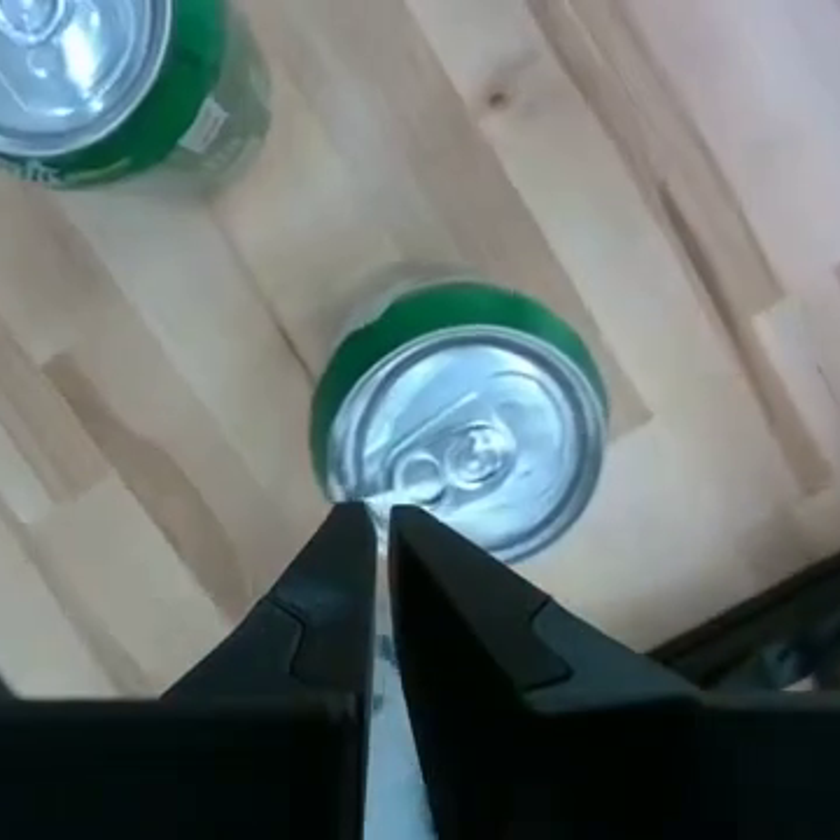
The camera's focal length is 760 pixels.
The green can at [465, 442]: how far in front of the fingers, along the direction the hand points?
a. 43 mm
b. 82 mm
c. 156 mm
a.
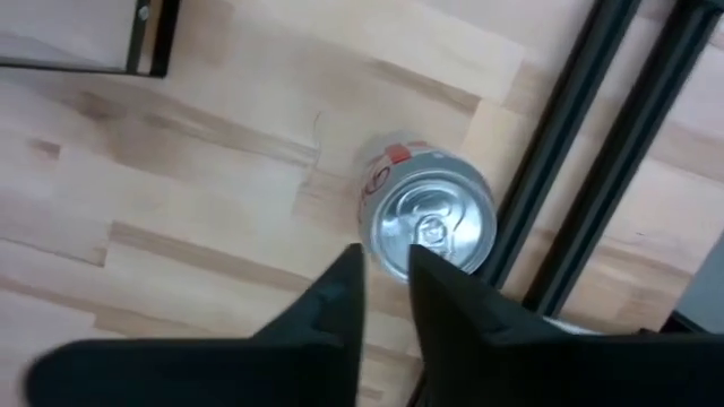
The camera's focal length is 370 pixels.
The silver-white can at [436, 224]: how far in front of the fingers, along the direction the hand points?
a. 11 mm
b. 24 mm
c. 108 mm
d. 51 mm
d.
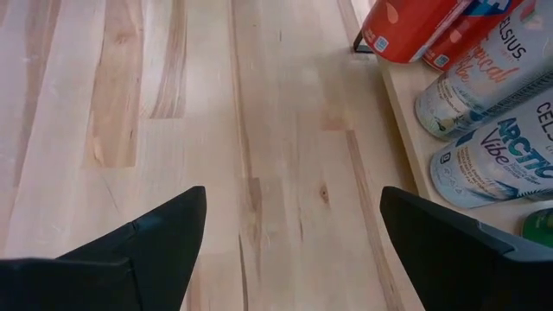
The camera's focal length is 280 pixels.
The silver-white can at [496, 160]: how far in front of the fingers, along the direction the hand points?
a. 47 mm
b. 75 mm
b.
